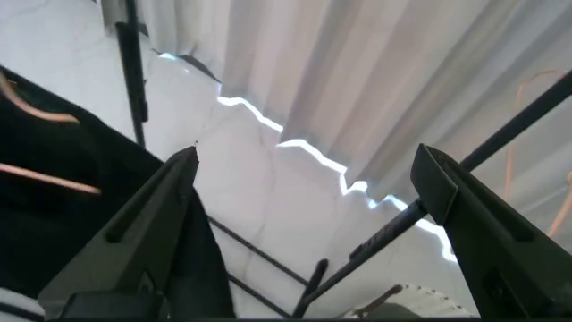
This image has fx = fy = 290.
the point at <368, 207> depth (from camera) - 56.8in
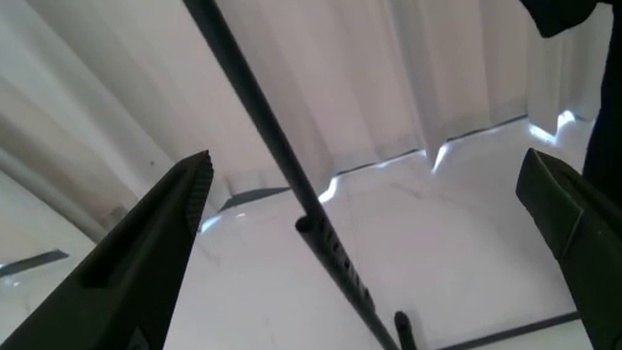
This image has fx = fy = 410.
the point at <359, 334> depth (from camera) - 43.8in
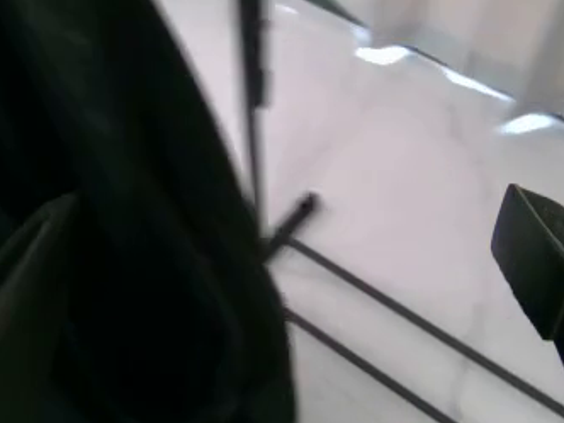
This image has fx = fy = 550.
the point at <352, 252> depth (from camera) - 47.7in
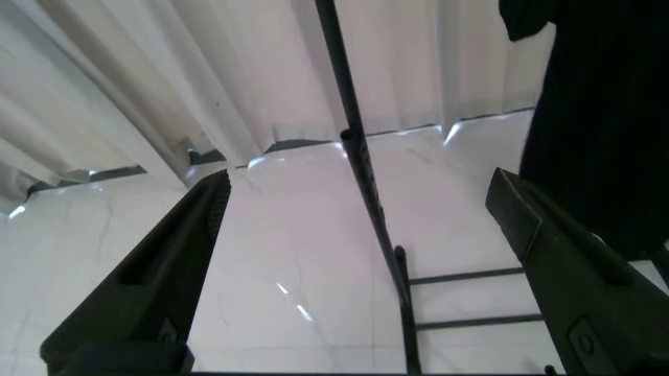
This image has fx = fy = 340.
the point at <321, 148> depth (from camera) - 62.6in
